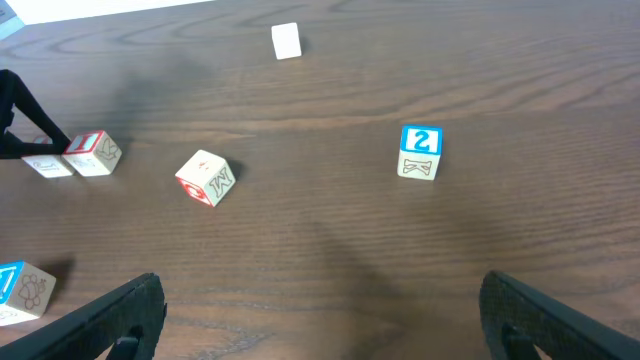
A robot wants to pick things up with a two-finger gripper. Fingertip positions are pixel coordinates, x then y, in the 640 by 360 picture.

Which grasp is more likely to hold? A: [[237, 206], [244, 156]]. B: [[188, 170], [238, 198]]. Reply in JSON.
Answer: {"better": "B", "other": "slips"}

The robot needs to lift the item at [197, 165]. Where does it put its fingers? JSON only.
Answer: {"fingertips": [[161, 205], [261, 172]]}

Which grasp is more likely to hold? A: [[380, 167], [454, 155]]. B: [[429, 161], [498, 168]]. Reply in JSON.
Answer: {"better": "A", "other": "finger_hits_object"}

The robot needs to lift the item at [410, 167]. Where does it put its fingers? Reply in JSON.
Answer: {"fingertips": [[386, 155], [451, 164]]}

